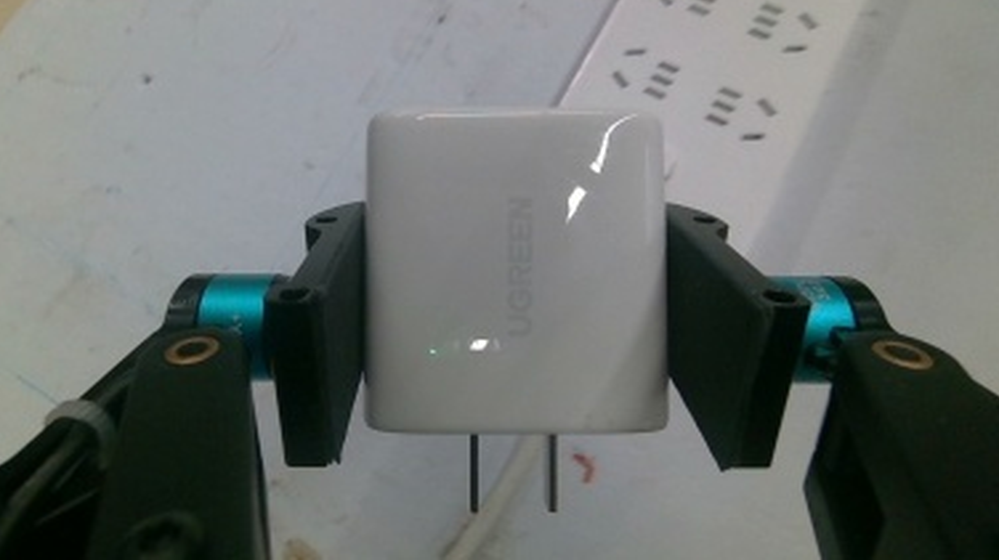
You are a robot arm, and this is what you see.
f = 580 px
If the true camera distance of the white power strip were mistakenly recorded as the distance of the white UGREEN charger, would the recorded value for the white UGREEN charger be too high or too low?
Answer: too high
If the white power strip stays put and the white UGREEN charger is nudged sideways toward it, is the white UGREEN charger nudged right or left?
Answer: right
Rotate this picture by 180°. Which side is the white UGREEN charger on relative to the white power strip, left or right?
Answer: right
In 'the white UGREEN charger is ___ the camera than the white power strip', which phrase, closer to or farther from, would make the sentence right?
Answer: closer to
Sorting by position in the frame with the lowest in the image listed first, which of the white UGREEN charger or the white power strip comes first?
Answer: the white UGREEN charger
